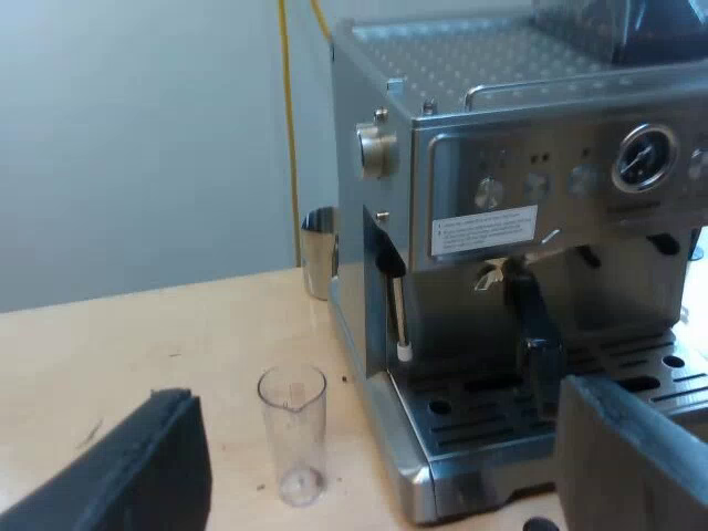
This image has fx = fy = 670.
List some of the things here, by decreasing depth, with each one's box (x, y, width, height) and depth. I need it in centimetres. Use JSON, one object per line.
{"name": "clear glass cup", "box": [258, 364, 68, 143], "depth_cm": 52.4}
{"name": "silver espresso machine", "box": [330, 1, 378, 522], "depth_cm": 40.9}
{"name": "black portafilter", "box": [502, 259, 64, 161], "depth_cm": 39.2}

